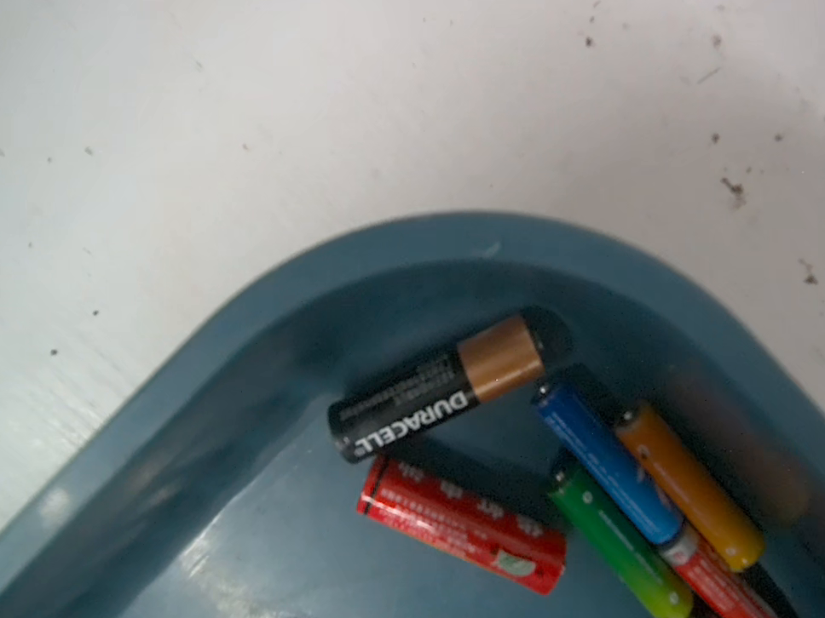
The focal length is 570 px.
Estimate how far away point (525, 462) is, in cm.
13.8
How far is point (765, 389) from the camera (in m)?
0.07
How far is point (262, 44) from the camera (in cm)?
12.4
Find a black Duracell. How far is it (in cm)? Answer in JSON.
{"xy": [442, 386], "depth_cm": 12.6}
